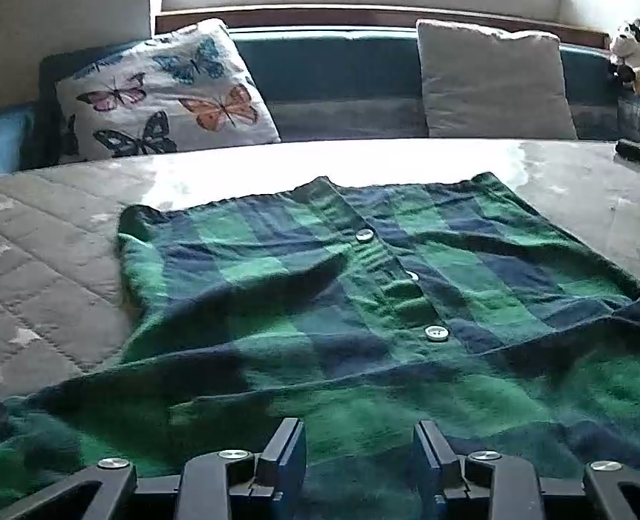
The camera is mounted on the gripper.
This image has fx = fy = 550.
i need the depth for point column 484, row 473 The depth is 9.7 centimeters.
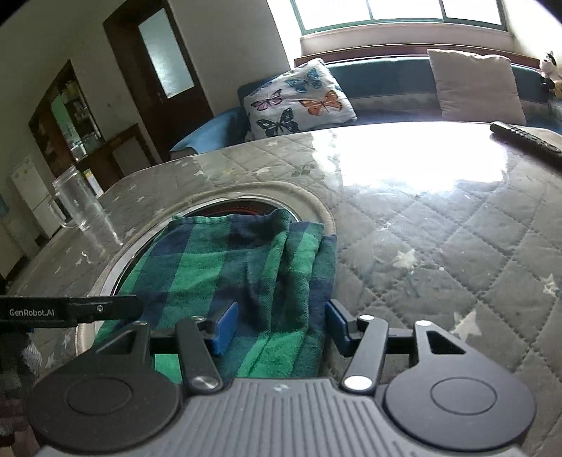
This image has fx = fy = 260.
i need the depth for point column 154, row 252 The depth is 24.1 centimeters.
